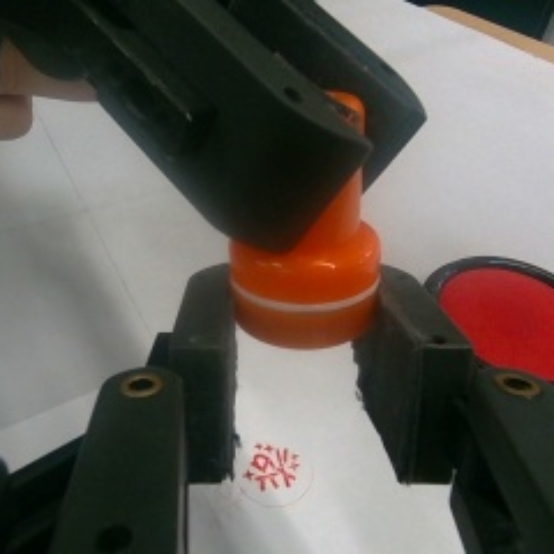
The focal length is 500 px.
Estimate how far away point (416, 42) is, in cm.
41.9
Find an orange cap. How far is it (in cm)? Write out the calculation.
Position in the image: (305, 287)
Opposite edges: (231, 288), (378, 250)
Size in pixels = sqrt((378 - 231)^2 + (288 - 250)^2) = 152 px
Real size ≈ 2.5 cm
Distance from the camera = focal length * real size / size in pixels = 500 * 2.5 / 152 = 8.2 cm
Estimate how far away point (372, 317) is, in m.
0.089
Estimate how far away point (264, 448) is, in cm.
15.7
